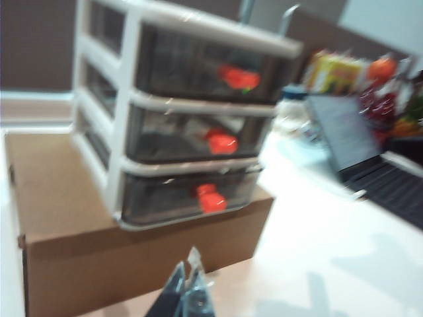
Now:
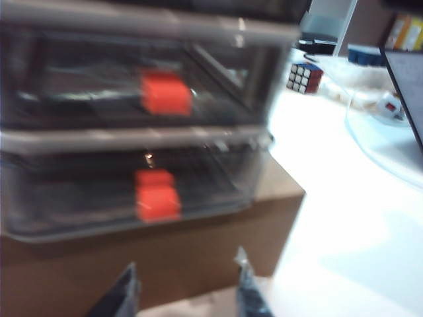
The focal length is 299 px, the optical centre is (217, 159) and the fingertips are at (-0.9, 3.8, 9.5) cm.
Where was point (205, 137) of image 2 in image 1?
[229, 165]
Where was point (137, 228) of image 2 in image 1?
[192, 219]
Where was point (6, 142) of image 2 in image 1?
[142, 170]
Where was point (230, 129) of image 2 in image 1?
[241, 160]
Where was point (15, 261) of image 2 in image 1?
[119, 244]
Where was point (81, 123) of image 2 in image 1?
[176, 158]
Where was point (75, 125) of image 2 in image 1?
[172, 160]
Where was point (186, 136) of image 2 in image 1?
[221, 164]
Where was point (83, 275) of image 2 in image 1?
[152, 254]
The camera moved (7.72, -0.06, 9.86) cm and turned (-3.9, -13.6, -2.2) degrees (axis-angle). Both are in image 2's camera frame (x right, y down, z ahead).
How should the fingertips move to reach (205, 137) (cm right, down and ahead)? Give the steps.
In image 1: (229, 165)
Lens distortion: small
Corrected for the turn = (229, 165) rotated by (3.9, 13.6, 2.2) degrees = (302, 146)
Disparity in x = 302 - 205 = 97 px
Pixels from centre = 302 - 217 = 85 px
Depth = (focal length · move right - pixels from centre · move ahead) / disparity = (299 · 7.72 - 85 · 9.86) / 97 = (2308.28 - 838.1) / 97 = 1470.18 / 97 = 15.2 cm
Right of the camera = (x - centre x) · depth / focal length = (205 - 217) · 15.2 / 299 = -0.6 cm
Down from the camera = (y - centre y) · depth / focal length = (137 - 159) · 15.2 / 299 = -1.1 cm
Offset = (right, down, depth) - fingertips = (-0.6, -1.1, 15.2) - (-0.9, 3.8, 9.5) = (0.3, -4.9, 5.7) cm
Would the fingertips close on that exact spot? no
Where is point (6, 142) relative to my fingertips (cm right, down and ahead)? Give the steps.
In image 1: (142, 170)
Lens distortion: small
Corrected for the turn = (142, 170) rotated by (3.9, 13.6, 2.2) degrees = (215, 148)
Disparity in x = 215 - 6 = 209 px
Pixels from centre = 215 - 217 = -2 px
Depth = (focal length · move right - pixels from centre · move ahead) / disparity = (299 · 7.72 - (-2) · 9.86) / 209 = (2308.28 - (-19.72)) / 209 = 2328 / 209 = 11.1 cm
Right of the camera = (x - centre x) · depth / focal length = (6 - 217) · 11.1 / 299 = -7.8 cm
Down from the camera = (y - centre y) · depth / focal length = (142 - 159) · 11.1 / 299 = -0.6 cm
Offset = (right, down, depth) - fingertips = (-7.8, -0.6, 11.1) - (-0.9, 3.8, 9.5) = (-6.9, -4.4, 1.6) cm
Would the fingertips close on that exact spot? no
